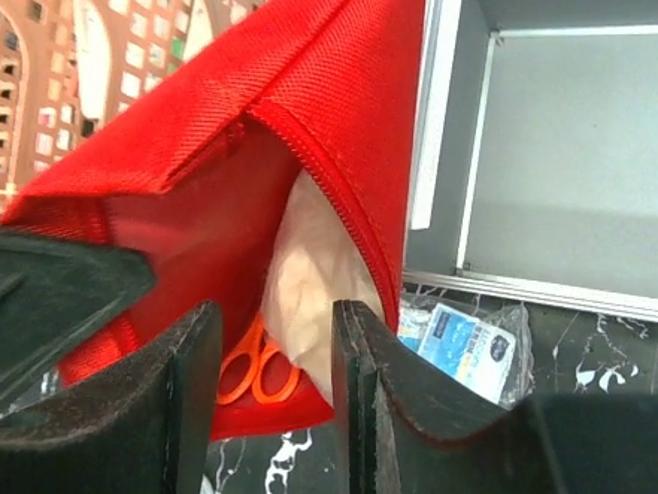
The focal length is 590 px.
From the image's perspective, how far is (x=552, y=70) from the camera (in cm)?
33.8

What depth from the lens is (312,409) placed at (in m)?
0.200

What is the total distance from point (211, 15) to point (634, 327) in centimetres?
28.8

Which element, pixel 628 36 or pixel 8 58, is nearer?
pixel 628 36

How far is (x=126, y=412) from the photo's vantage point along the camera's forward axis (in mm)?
73

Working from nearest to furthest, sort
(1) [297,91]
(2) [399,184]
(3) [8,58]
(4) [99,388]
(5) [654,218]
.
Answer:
(4) [99,388]
(1) [297,91]
(2) [399,184]
(5) [654,218]
(3) [8,58]

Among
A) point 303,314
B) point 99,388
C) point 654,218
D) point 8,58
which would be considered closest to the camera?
point 99,388

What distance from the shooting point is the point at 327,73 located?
0.458 ft

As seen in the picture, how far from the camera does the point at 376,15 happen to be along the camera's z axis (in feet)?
0.506

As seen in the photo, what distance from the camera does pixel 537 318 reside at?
1.101 ft

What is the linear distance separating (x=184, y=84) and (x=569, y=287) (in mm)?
257

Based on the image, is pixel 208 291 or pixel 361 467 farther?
pixel 208 291

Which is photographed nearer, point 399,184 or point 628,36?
point 399,184

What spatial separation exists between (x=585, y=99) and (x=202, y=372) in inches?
11.44

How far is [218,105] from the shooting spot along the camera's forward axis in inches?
5.10

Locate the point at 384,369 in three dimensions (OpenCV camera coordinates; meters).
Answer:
(0.009, 0.020, 0.095)

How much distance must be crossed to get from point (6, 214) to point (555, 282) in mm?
279

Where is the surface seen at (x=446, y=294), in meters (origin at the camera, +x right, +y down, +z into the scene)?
(0.071, 0.029, 0.359)

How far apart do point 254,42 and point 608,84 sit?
0.829 feet

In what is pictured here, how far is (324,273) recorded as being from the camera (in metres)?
0.189

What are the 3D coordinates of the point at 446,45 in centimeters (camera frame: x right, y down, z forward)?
(5.1, -8.7, 25.5)

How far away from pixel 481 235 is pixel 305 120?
0.236 m

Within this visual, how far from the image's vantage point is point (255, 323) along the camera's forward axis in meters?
0.218
